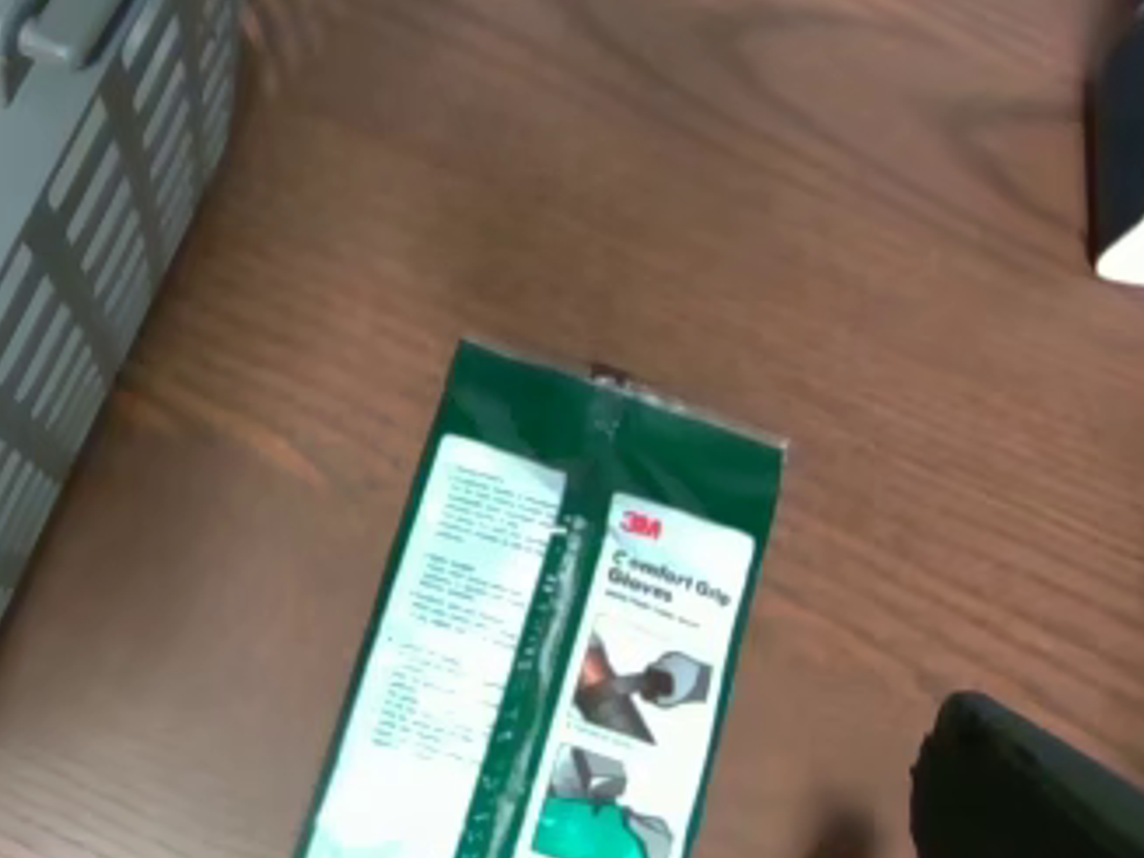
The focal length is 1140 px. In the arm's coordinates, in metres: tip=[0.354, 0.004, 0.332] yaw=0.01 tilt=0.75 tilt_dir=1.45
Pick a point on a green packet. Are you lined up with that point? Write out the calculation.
Green packet: pixel (502, 835)
Going straight down, the gripper lands at: (322, 696)
Error right in the picture ≈ 0.065 m
Error up in the picture ≈ -0.048 m
Picture right, in the arm's axes = (cos(yaw), sin(yaw)) = (cos(0.01), sin(0.01)) = (1.000, 0.010)
Picture up, in the arm's axes = (-sin(yaw), cos(yaw)) = (-0.010, 1.000)
Move = error right × picture right + error up × picture up = 0.065 × (1.000, 0.010) + (-0.048) × (-0.010, 1.000) = (0.065, -0.047) m
Target = tip + move = (0.354, 0.004) + (0.065, -0.047) = (0.419, -0.043) m
Distance to move = √(0.065² + (-0.047)²) = 0.080 m
Lined up (within 0.02 m)? 0.080 ≥ 0.02, so no
